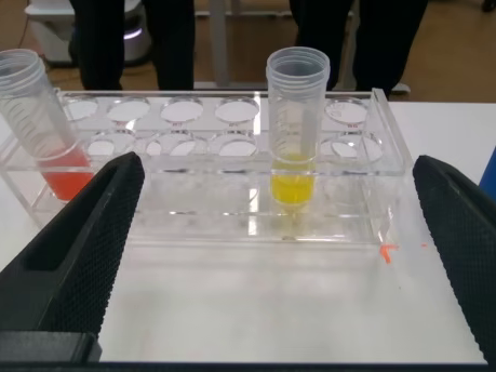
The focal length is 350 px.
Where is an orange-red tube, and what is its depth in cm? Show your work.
Position in the image: (32, 111)
Endpoints: (16, 136), (61, 105)
Size in pixels = sqrt((61 - 16)^2 + (136 - 105)^2) = 55 px
Real size ≈ 3.0 cm
Depth = focal length * real size / size in pixels = 350 * 3.0 / 55 = 19.1 cm
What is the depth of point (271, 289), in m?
0.219
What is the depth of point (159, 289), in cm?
22.0
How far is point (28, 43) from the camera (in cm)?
215.9
